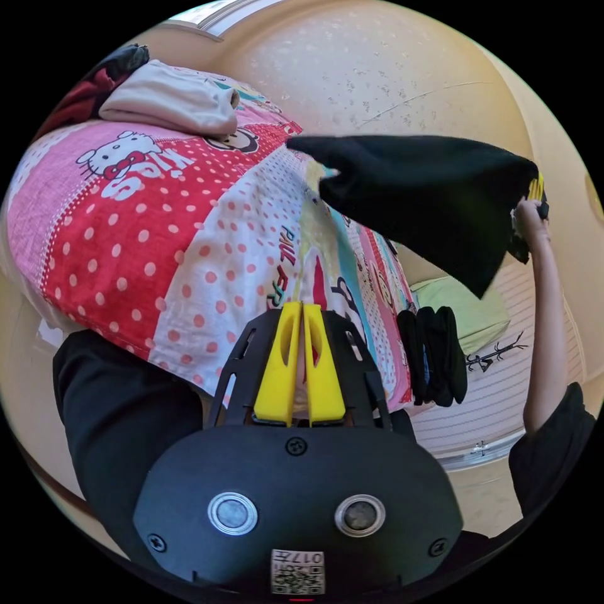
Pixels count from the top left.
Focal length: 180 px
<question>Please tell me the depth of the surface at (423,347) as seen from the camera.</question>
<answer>0.578m</answer>
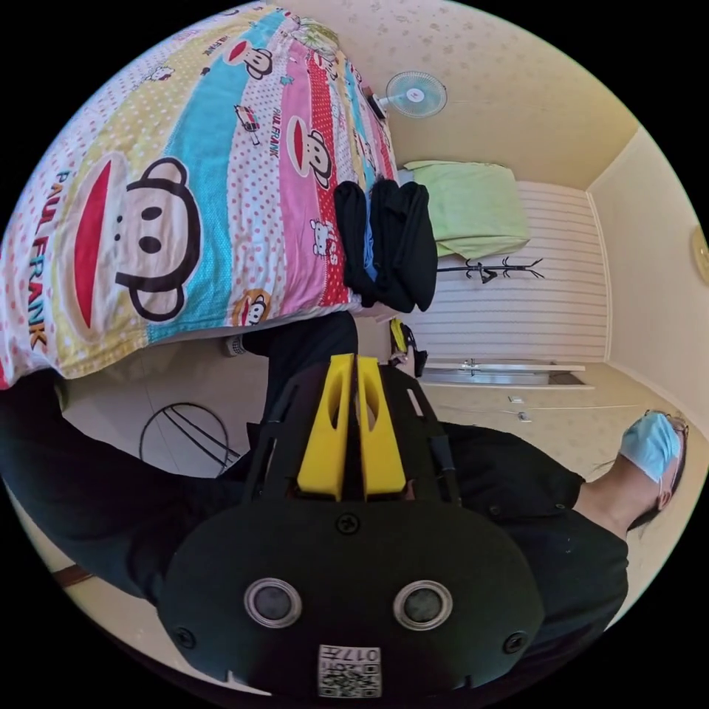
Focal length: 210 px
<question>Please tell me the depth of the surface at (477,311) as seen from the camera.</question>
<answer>2.269m</answer>
